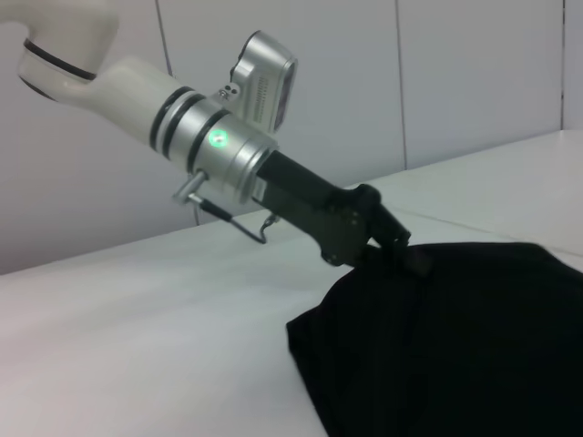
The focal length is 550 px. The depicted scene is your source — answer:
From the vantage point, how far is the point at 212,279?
0.579 m

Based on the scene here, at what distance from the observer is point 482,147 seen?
107.4 centimetres

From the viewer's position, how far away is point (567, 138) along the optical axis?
1072 mm

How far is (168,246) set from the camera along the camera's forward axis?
717 millimetres

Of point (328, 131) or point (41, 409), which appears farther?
point (328, 131)

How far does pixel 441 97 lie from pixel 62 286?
28.12 inches

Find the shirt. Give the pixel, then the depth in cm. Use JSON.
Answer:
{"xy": [455, 338], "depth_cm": 39.5}

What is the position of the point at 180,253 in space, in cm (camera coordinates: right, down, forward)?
(-14.3, 4.2, 68.1)

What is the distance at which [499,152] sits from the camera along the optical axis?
1.033m

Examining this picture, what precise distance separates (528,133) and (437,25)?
313 mm

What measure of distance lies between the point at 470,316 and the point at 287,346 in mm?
141

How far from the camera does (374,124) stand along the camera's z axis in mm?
957

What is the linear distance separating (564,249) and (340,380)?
297 mm

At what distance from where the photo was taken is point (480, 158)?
3.287 feet

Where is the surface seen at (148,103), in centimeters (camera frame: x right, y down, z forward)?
(-11.4, -9.0, 42.8)

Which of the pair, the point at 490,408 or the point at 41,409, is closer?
the point at 490,408

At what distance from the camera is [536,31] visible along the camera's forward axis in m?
1.064

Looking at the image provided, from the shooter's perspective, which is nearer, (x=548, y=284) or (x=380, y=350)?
(x=380, y=350)
